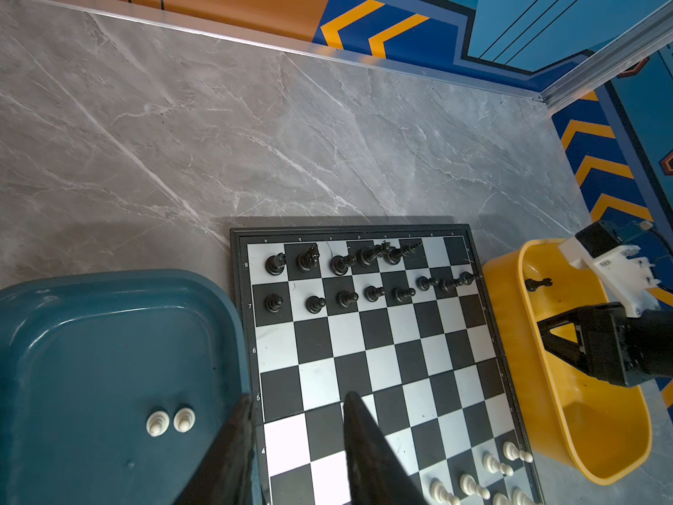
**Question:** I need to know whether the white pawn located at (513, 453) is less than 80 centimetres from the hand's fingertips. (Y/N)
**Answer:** Y

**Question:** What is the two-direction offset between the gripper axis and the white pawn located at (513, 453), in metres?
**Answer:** right 0.230 metres / down 0.231 metres

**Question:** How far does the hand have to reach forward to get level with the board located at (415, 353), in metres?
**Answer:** about 0.159 metres

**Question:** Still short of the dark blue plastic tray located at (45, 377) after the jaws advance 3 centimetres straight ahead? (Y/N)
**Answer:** Y

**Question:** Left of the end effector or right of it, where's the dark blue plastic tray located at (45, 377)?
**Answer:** left

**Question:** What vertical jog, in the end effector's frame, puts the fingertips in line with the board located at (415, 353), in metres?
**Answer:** down 0.141 metres

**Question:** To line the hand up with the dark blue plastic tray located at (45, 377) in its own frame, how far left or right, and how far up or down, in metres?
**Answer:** left 0.183 metres / down 0.083 metres

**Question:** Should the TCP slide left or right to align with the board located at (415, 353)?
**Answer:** right

